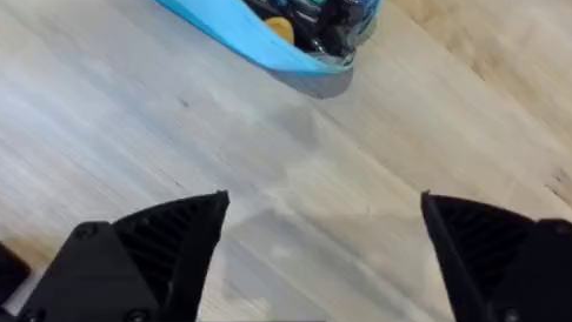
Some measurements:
From where the picture was taken, point (279, 254) is about 42 centimetres away.
The picture puts point (73, 62) at a depth of 42 centimetres.
The Euclidean distance from point (73, 62) to point (346, 54) measures 25 centimetres.
The camera is separated from point (346, 54) by 38 centimetres.
Between point (384, 283) and point (279, 254), the distance is 11 centimetres.
The camera is separated from point (384, 283) by 42 centimetres.
The distance from the camera to point (301, 102) is 42 centimetres.
